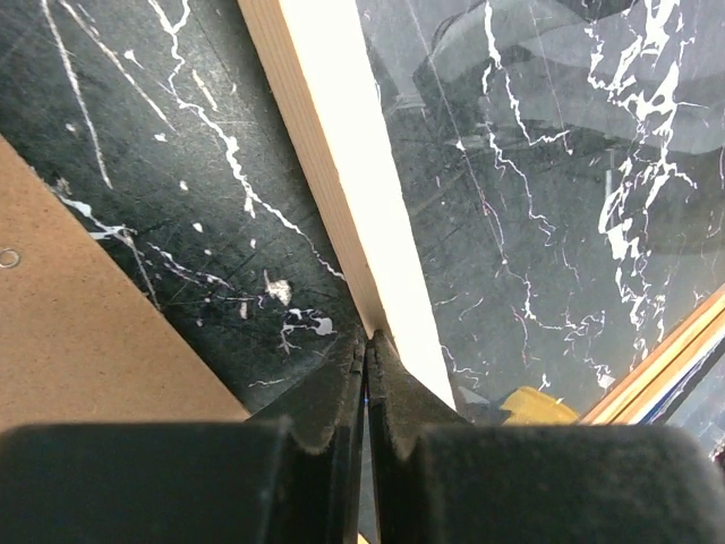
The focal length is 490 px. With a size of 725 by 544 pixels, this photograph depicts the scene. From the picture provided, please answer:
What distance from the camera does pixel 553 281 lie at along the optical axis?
0.719 ft

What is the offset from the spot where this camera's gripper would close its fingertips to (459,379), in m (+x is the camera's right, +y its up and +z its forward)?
(0.041, -0.027, 0.061)

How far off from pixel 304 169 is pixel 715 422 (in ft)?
2.460

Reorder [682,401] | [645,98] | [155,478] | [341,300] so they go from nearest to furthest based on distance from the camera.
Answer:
[155,478], [341,300], [645,98], [682,401]

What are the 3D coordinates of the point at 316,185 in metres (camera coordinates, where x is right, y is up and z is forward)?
(-0.011, 0.021, 0.121)

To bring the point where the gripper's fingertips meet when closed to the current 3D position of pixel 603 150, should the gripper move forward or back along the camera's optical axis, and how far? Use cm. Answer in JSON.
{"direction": "forward", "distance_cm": 4.5}

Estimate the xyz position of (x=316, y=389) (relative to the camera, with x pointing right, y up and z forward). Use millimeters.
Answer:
(-9, -23, 94)

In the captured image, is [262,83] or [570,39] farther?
[570,39]

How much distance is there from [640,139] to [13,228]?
22.3 cm

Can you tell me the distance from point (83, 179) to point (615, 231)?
222mm

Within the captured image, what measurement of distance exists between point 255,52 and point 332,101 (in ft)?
0.066

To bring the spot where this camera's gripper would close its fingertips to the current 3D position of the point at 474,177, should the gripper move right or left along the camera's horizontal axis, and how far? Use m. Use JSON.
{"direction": "right", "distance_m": 0.036}

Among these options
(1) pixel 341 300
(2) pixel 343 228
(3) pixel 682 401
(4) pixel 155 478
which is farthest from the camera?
(3) pixel 682 401

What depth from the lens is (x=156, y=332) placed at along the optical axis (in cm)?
11.5

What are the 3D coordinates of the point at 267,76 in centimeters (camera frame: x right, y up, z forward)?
(-2.0, 4.2, 10.6)

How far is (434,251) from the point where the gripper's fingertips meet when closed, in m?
0.038

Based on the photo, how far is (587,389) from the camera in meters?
0.305

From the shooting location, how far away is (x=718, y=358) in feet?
1.552

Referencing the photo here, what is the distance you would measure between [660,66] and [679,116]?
1.47 inches

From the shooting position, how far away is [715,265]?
1.120ft

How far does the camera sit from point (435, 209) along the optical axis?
155mm

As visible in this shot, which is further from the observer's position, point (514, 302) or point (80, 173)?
point (514, 302)

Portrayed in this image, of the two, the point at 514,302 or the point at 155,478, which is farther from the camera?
the point at 514,302

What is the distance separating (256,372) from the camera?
143 mm

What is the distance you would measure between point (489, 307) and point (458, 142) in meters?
0.077

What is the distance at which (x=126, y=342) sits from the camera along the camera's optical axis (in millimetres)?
112

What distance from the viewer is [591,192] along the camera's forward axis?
20.4 cm
